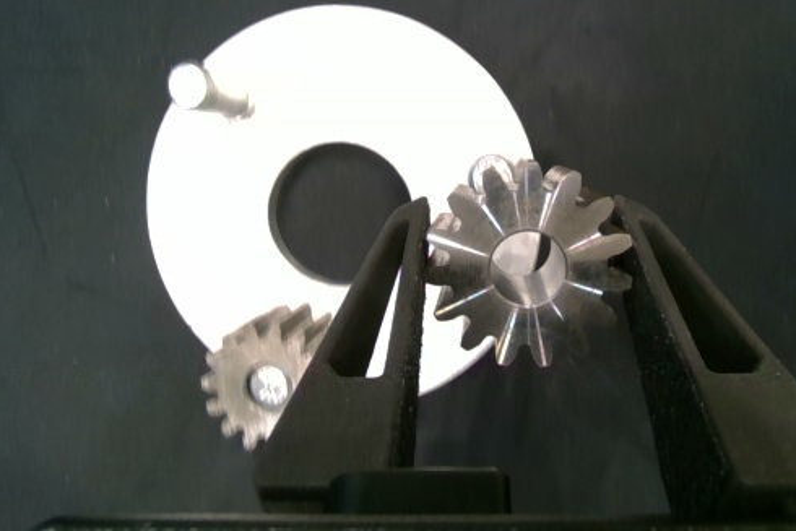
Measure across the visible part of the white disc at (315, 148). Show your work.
Physical span ≈ 13.1 cm
Edges: (161, 272), (450, 41)
Span in pixels = √((450 − 161)² + (272 − 41)²) = 370 px
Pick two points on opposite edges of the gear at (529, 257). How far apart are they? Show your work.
Physical span ≈ 3.7 cm
Edges: (491, 335), (573, 171)
Span in pixels = √((573 − 491)² + (335 − 171)²) = 183 px
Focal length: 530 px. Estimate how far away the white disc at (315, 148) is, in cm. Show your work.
Distance = focal length × physical span ÷ span in pixels = 530 × 13.1 ÷ 370 = 18.8 cm
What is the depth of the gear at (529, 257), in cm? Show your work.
Distance = focal length × physical span ÷ span in pixels = 530 × 3.7 ÷ 183 = 10.7 cm
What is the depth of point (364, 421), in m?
0.069
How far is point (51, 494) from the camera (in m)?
0.205
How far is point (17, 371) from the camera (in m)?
0.200
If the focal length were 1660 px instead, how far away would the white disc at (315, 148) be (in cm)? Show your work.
Distance = focal length × physical span ÷ span in pixels = 1660 × 13.1 ÷ 370 = 58.8 cm
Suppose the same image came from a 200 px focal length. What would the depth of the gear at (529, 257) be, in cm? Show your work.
Distance = focal length × physical span ÷ span in pixels = 200 × 3.7 ÷ 183 = 4.0 cm
